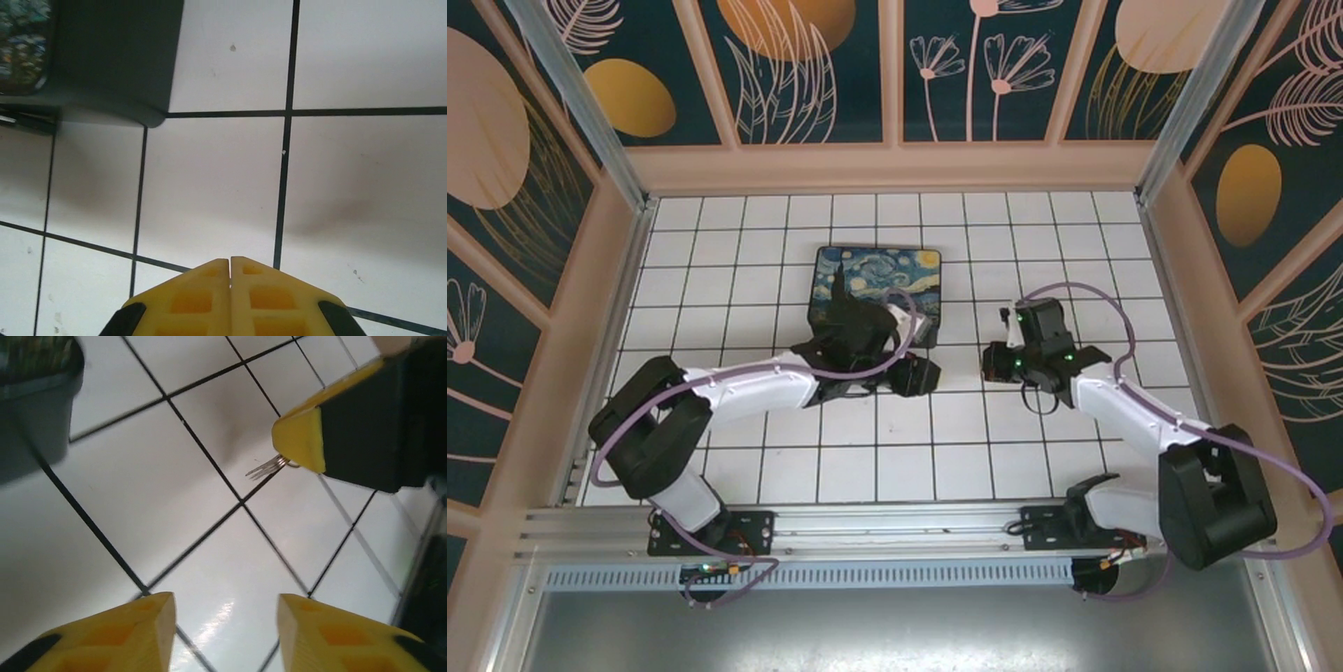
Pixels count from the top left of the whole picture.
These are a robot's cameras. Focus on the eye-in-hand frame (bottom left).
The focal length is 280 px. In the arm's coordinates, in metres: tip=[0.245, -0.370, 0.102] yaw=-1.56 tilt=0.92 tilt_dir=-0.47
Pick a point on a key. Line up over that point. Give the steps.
Key: at (267, 468)
Going straight down, the gripper lands at: (147, 602)
Error right in the image: about 0.096 m
Error up in the image: about 0.112 m
Image right, in the arm's axes = (cos(yaw), sin(yaw)) = (cos(-1.56), sin(-1.56)) = (0.011, -1.000)
Image up, in the arm's axes = (-sin(yaw), cos(yaw)) = (1.000, 0.011)
Move = error right * image right + error up * image up = 0.096 * (0.011, -1.000) + 0.112 * (1.000, 0.011) = (0.113, -0.095) m
Goal = tip + move = (0.245, -0.370) + (0.113, -0.095) = (0.358, -0.465) m
Length of the move = sqrt(0.113^2 + (-0.095)^2) = 0.148 m
Lined up before moving (within 0.02 m)? 0.148 >= 0.02, so no
